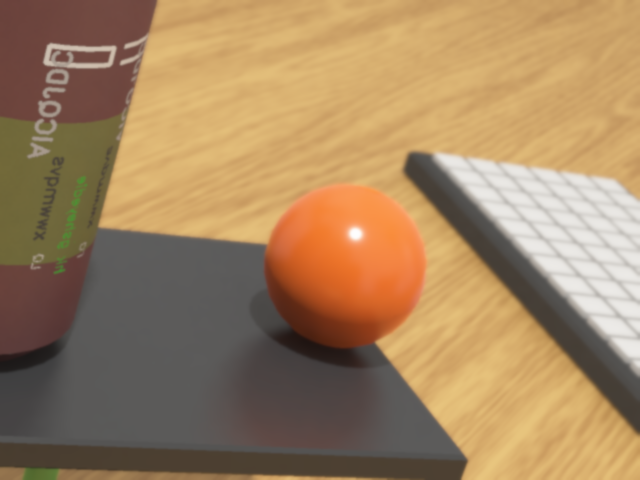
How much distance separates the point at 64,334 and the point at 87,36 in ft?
0.291

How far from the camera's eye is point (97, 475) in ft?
1.788

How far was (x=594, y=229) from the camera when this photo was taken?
0.847m

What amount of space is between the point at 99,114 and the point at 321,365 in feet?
0.340

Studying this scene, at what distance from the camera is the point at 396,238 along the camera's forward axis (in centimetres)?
43.9

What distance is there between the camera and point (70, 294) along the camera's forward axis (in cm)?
40.1

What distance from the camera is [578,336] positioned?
2.397 ft

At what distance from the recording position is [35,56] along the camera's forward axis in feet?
1.180

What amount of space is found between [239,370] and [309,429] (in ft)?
0.091

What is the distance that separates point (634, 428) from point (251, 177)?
0.764ft

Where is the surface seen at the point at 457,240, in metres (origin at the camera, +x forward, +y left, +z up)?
(0.828, -0.066, 0.000)

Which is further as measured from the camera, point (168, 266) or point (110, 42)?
point (168, 266)

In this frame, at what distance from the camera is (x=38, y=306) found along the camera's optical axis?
391mm

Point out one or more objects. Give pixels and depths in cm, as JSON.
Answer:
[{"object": "ball", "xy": [345, 266], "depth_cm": 43.3}]

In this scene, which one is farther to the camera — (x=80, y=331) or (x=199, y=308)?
(x=199, y=308)

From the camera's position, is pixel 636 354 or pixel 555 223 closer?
pixel 636 354

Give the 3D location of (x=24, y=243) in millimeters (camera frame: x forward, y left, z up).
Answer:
(380, 65, -1)

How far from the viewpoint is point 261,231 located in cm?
76.7
